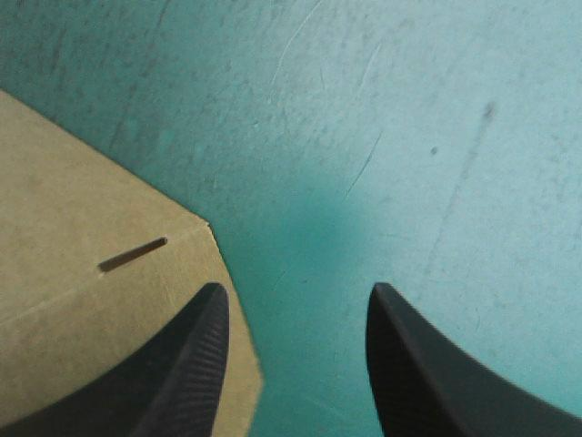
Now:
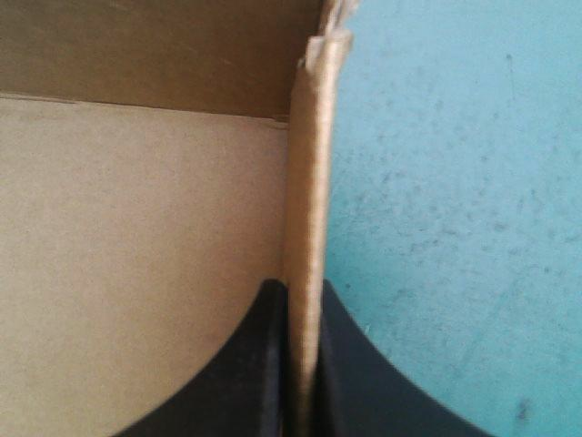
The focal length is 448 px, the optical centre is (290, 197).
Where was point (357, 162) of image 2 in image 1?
out of view
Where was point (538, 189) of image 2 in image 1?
out of view
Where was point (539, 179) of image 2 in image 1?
out of view
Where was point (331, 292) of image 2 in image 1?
on the gripper
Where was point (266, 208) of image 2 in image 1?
out of view
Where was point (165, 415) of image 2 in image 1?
on the gripper
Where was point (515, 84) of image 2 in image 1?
out of view
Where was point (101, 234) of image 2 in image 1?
out of view
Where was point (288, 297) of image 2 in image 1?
on the gripper
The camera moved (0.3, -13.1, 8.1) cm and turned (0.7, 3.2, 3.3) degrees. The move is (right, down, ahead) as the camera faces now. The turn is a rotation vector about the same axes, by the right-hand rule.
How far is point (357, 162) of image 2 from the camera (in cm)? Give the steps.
Match in image 1: out of view, so can't triangulate
Estimated depth ≈ 17.6 cm
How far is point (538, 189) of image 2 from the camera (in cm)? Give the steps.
Match in image 1: out of view, so can't triangulate
Estimated depth ≈ 17.7 cm
